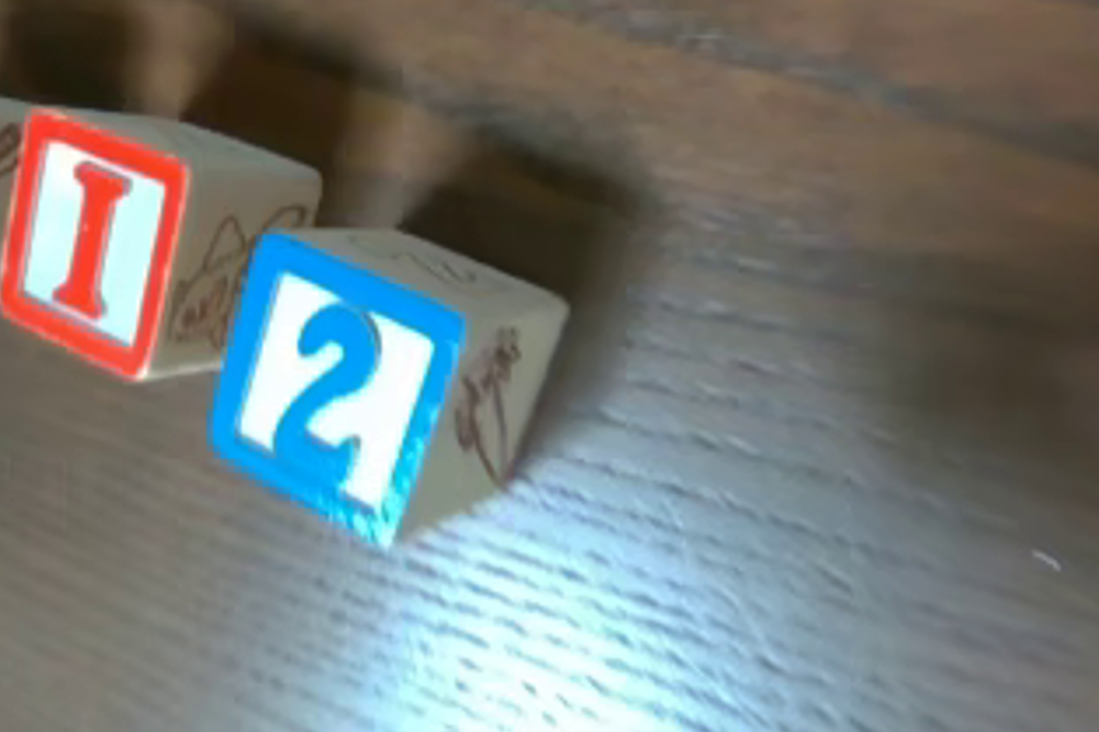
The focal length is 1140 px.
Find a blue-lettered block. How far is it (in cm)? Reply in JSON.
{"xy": [390, 348], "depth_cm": 12.8}
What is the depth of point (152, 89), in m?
0.18
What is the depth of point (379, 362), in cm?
12.8
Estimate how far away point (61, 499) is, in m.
0.20
